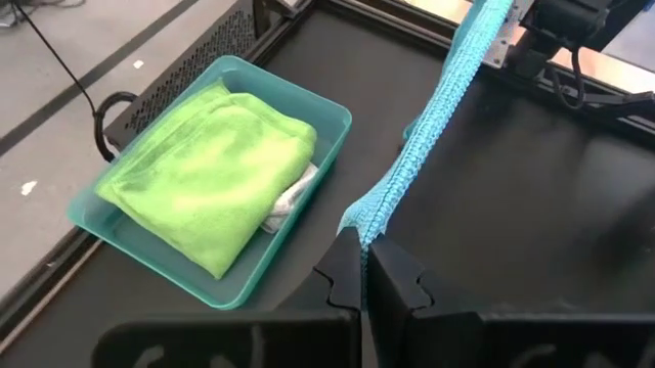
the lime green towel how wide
Maybe 156 millimeters.

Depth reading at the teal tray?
322 millimeters.

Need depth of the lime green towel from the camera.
Its depth is about 342 millimeters.

